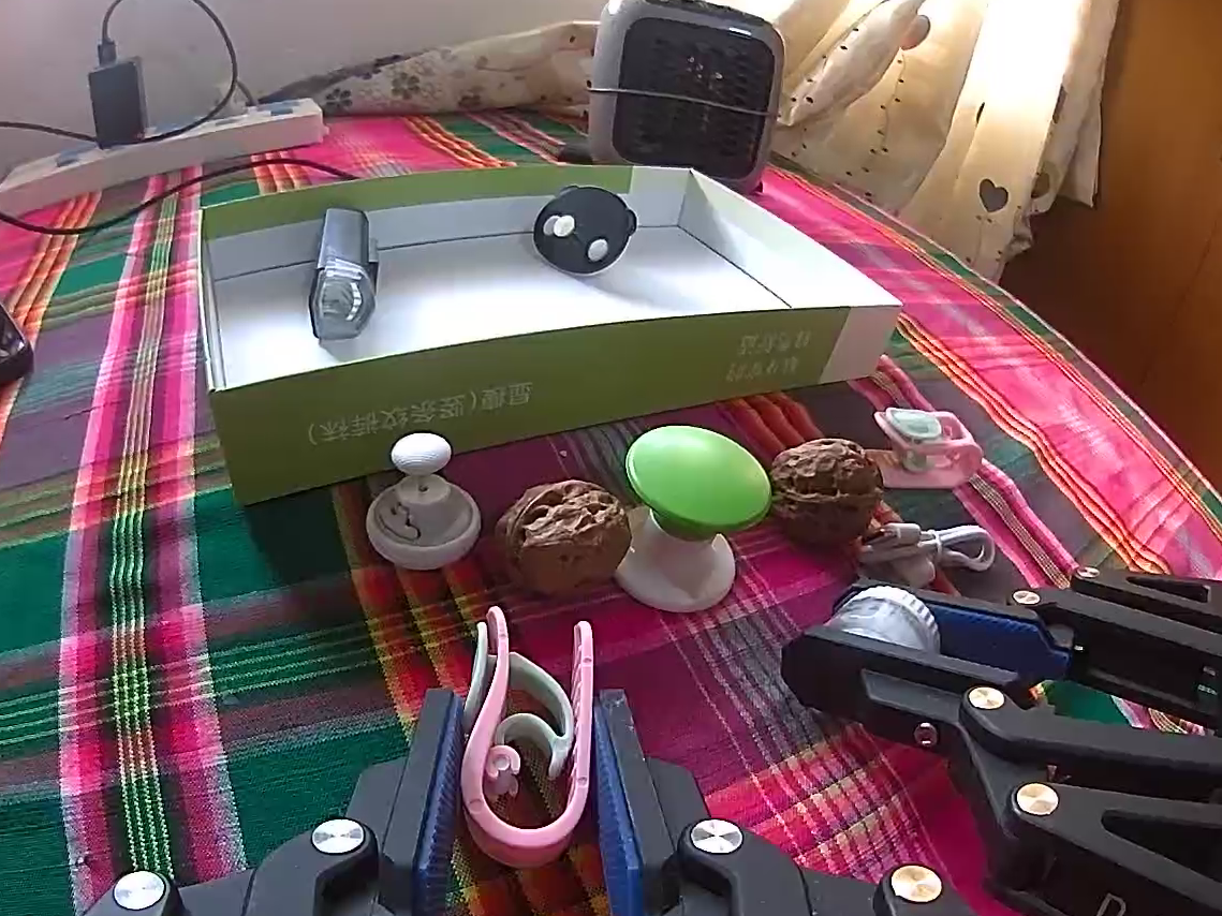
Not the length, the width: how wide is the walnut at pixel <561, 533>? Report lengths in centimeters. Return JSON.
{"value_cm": 2.8}
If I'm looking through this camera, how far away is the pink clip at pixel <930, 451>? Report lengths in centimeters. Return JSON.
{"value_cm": 18.4}
